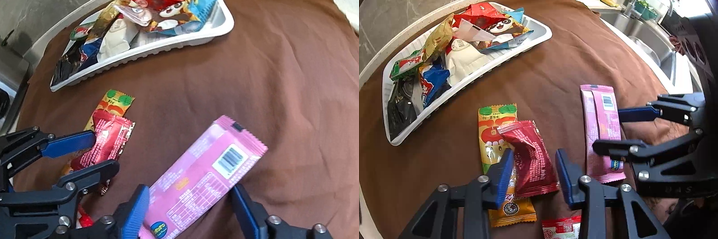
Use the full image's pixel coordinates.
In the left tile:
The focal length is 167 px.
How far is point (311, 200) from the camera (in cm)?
10.6
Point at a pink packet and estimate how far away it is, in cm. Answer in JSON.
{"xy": [205, 182], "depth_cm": 11.6}
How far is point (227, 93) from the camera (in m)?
0.148
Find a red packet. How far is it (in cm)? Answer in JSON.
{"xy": [109, 141], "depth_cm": 14.5}
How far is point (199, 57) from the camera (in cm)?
16.6
